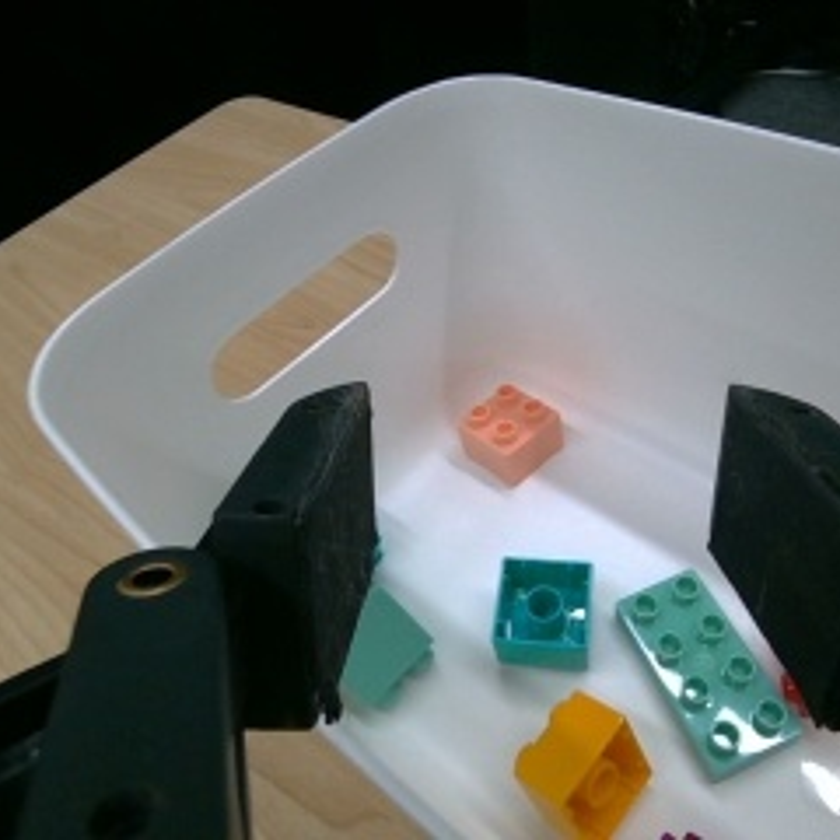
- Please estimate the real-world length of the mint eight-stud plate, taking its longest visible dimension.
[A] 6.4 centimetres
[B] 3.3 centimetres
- [A] 6.4 centimetres
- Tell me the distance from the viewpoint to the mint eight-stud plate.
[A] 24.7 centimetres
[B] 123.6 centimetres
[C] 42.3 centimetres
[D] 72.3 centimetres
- [A] 24.7 centimetres
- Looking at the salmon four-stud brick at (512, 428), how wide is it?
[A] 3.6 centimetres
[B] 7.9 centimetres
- [A] 3.6 centimetres
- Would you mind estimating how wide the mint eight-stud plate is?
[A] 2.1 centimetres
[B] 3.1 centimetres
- [B] 3.1 centimetres
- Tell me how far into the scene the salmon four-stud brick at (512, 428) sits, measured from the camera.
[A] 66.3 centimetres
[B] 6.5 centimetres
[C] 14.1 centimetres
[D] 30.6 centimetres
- [D] 30.6 centimetres
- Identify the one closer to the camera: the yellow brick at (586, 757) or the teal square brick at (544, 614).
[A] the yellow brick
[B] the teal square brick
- [A] the yellow brick
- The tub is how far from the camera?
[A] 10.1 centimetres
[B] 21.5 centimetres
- [B] 21.5 centimetres
